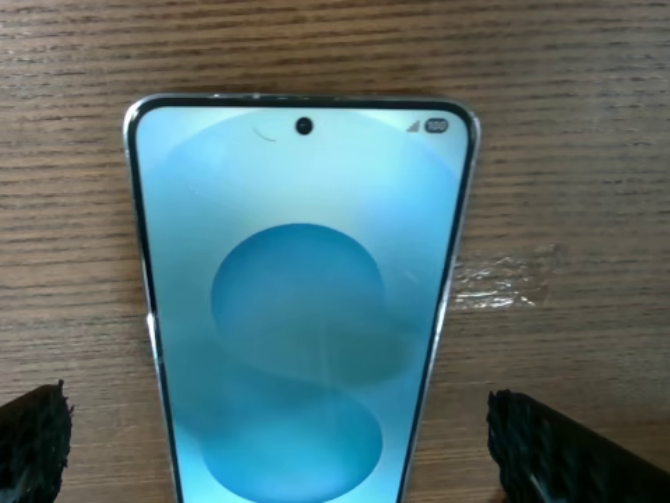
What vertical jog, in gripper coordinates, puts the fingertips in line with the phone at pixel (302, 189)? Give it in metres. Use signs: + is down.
-0.042

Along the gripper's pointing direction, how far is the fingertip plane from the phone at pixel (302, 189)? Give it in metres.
0.021

